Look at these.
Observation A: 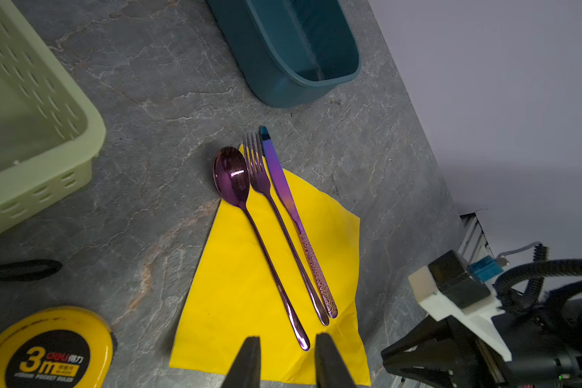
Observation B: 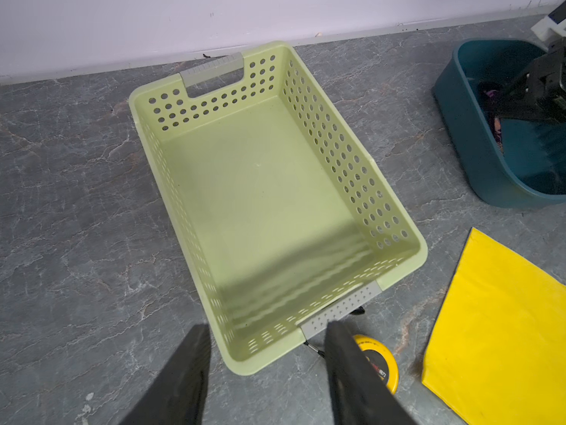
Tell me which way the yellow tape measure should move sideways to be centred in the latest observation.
left
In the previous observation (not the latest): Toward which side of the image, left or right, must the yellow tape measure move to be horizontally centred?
right
